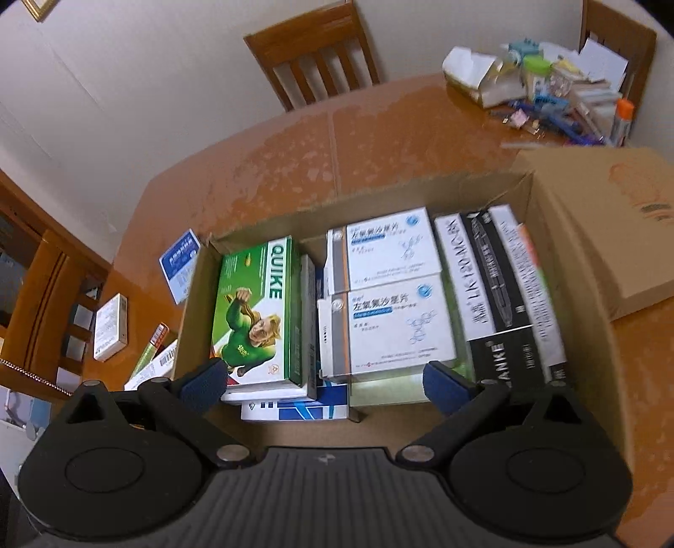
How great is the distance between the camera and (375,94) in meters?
0.509

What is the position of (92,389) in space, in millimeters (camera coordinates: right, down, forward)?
(-70, 30, 72)

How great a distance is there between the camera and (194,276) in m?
0.252

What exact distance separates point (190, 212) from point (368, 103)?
0.376 meters

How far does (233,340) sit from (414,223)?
16.8cm

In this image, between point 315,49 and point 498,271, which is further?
point 315,49

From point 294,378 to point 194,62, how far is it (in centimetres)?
120.4

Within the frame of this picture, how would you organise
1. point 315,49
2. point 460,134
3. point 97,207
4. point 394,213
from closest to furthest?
point 394,213 → point 460,134 → point 315,49 → point 97,207

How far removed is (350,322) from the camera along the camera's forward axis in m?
0.214

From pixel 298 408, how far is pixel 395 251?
143 millimetres

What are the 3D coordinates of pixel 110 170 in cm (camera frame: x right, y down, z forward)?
(-109.1, -60.1, 123.5)

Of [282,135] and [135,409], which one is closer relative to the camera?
[135,409]

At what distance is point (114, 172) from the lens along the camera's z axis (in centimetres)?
125.0

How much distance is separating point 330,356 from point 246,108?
3.913ft

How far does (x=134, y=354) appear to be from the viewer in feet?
1.277

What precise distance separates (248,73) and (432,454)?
125.3 centimetres

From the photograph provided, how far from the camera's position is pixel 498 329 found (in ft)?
0.577

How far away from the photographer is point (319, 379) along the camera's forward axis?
0.243m

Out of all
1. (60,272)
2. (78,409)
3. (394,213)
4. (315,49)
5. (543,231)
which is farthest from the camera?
(315,49)

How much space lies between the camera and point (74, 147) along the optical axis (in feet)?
3.471

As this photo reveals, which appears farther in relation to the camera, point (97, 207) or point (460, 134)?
point (97, 207)

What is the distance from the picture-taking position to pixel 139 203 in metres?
0.634

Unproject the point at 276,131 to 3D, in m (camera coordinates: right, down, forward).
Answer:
(-0.097, -0.306, 0.548)
